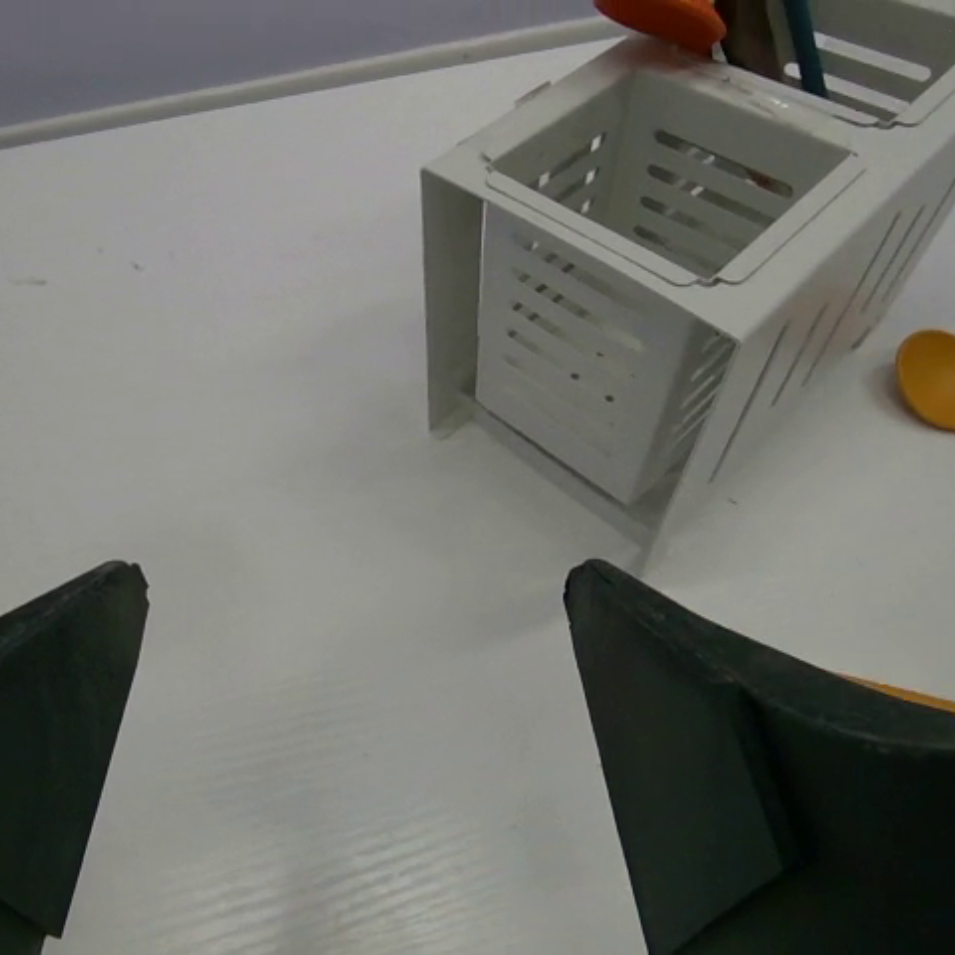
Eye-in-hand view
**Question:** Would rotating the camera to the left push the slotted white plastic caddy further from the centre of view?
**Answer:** yes

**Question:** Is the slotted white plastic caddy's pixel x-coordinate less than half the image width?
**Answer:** no

